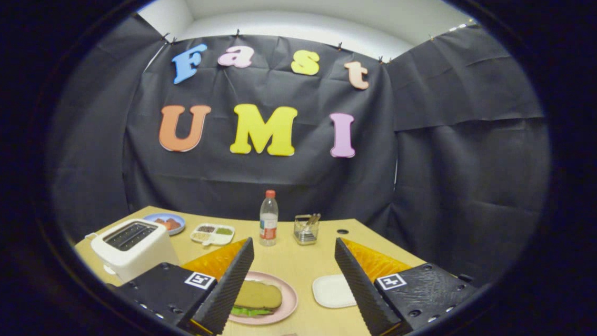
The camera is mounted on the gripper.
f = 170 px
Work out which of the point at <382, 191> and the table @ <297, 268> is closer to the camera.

The table @ <297, 268>

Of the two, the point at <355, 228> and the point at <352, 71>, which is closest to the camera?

The point at <355, 228>

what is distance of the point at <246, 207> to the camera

34.5 in

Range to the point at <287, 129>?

36.3 in

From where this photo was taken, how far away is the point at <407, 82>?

34.2 in

